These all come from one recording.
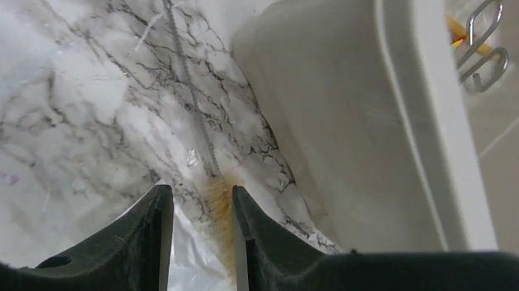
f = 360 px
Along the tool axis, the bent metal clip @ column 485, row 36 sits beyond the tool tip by 0.186 metres.
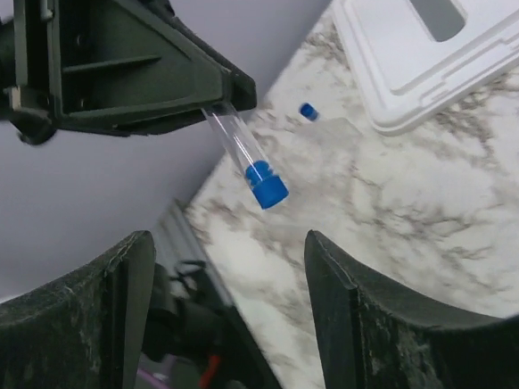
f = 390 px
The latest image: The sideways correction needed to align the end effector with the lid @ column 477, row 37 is 0.225 metres to the right.
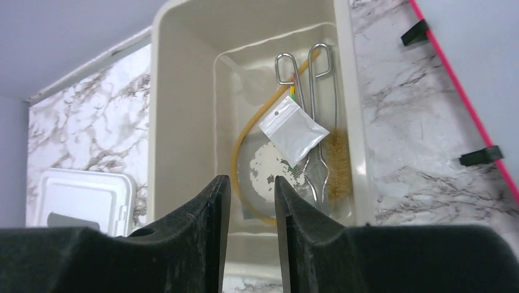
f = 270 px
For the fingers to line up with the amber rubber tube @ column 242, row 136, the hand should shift 0.021 metres to the left.
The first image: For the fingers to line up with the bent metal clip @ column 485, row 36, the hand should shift 0.239 metres to the right.
